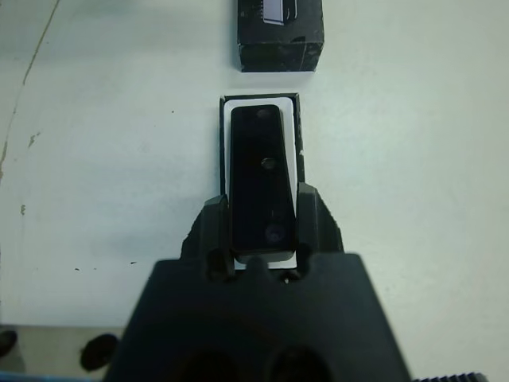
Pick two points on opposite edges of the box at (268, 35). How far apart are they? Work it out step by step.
True size: about 5.3 cm
Endpoints: (238, 35), (324, 35)
Size in the image = 324 - 238 = 86 px
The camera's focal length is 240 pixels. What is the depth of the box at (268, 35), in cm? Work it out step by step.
Distance from the camera = focal length * true size / size in the image = 240 * 5.3 / 86 = 14.8 cm
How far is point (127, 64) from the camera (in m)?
0.171
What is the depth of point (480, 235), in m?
0.153
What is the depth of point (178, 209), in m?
0.157
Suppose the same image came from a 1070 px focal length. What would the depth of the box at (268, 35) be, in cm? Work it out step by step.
Distance from the camera = focal length * true size / size in the image = 1070 * 5.3 / 86 = 65.9 cm
